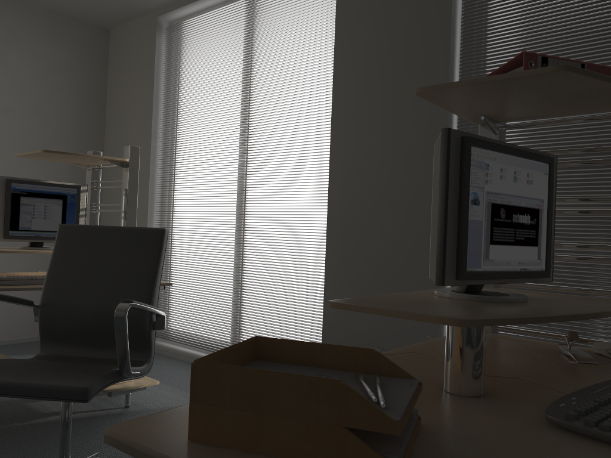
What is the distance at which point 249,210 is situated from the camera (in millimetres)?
4115

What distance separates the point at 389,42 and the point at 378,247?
1.21 m

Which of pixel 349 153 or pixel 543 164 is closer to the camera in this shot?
pixel 543 164

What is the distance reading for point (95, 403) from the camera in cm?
312

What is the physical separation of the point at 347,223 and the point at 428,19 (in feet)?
4.14

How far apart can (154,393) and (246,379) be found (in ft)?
9.42

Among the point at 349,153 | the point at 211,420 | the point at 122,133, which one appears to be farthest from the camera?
the point at 122,133

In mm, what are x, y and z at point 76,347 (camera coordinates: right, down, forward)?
(-951, 491, 2194)

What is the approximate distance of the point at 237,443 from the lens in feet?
2.44

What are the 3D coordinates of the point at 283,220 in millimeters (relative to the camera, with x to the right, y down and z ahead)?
(-153, -61, 3707)

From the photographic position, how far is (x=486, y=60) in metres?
2.82

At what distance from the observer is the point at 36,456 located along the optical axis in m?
2.37

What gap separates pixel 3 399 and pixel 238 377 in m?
3.02

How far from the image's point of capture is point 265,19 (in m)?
4.08

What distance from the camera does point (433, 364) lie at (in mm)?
1319

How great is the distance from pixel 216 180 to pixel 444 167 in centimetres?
331

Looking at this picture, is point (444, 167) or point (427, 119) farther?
point (427, 119)

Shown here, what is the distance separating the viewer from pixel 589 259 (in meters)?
1.66

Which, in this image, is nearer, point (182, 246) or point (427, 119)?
point (427, 119)

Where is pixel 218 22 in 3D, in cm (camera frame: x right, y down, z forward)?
(-70, -166, 426)

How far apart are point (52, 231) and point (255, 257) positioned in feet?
4.47

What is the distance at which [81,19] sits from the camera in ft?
16.4

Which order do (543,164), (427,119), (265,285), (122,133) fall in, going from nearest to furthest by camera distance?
1. (543,164)
2. (427,119)
3. (265,285)
4. (122,133)
